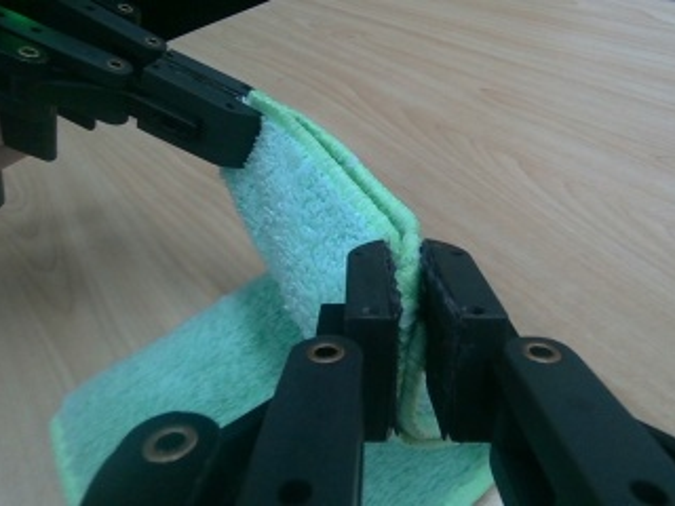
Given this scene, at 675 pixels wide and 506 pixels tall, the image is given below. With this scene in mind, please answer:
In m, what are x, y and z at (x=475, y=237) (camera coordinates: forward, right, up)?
(0.223, 0.069, 0.008)

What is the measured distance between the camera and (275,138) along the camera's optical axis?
0.152m

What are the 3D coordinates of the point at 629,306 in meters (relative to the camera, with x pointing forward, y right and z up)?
(0.182, 0.121, -0.022)

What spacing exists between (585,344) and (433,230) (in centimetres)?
8.9

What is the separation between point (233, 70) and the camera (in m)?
0.408

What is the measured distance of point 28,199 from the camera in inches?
12.43

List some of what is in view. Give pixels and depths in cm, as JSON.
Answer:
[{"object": "towel", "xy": [321, 226], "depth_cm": 11.6}]

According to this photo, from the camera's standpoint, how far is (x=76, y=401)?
0.197 m

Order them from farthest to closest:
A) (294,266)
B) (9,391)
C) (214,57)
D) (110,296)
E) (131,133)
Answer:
(214,57) → (131,133) → (110,296) → (9,391) → (294,266)

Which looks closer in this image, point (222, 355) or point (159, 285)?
point (222, 355)

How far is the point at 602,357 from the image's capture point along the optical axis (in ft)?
0.557

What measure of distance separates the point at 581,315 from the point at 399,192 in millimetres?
115

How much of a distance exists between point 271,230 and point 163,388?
0.097 meters

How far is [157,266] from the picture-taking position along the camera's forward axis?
9.78 inches

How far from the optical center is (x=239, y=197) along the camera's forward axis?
170 millimetres

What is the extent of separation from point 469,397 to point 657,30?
1.321ft

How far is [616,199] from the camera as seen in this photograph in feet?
0.738

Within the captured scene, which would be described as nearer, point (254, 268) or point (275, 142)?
point (275, 142)
